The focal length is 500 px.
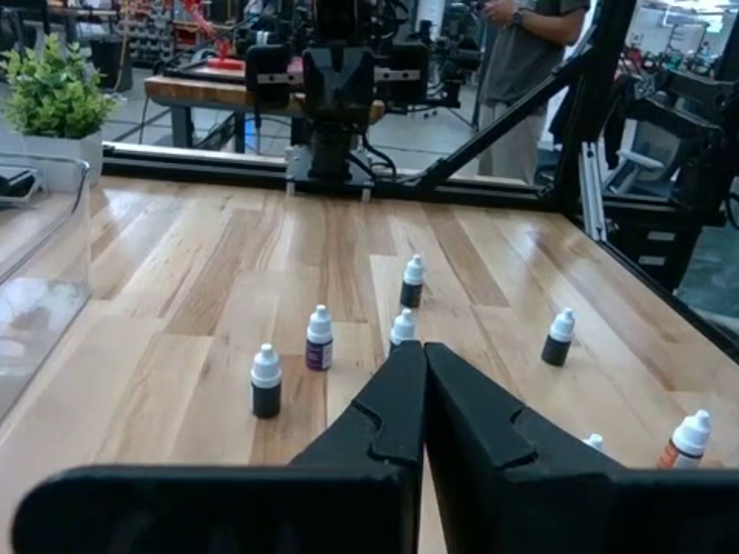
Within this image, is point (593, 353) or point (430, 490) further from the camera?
point (593, 353)

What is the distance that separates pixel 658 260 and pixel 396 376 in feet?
2.842

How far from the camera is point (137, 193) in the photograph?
65.4 cm

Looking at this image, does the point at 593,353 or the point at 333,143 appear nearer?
the point at 593,353

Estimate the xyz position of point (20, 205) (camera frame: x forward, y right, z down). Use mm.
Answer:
(567, -391, -80)

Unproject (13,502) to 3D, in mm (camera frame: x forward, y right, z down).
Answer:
(248, -176, 112)

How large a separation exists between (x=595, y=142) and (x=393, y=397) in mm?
765

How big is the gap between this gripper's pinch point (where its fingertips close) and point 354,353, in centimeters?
28.3

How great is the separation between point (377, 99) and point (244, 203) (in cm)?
23.0

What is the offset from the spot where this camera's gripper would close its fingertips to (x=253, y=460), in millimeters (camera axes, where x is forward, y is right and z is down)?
(176, -80, 85)

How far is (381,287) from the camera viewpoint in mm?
491

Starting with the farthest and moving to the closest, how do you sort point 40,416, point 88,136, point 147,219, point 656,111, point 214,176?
point 656,111 → point 214,176 → point 88,136 → point 147,219 → point 40,416

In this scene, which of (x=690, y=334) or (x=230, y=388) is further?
(x=690, y=334)

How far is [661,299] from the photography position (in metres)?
0.528

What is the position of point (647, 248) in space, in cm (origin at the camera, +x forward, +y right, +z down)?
(79.8, 45.5, -4.7)

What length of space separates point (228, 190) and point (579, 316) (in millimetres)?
483

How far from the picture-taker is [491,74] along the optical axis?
5.920ft

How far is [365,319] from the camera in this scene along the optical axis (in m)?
0.435

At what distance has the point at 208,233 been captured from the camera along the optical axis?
1.848 ft

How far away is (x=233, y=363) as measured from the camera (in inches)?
14.26

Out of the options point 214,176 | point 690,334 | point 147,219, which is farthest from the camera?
point 214,176

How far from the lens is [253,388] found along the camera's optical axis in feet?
1.022

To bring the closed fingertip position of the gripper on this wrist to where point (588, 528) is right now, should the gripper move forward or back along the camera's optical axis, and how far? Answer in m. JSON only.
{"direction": "back", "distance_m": 0.069}

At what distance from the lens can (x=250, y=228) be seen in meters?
0.589

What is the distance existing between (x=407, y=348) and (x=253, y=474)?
68 millimetres

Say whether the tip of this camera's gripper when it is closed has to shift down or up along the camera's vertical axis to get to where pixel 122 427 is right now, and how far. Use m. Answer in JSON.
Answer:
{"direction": "down", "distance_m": 0.069}

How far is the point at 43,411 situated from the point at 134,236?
26.7 cm
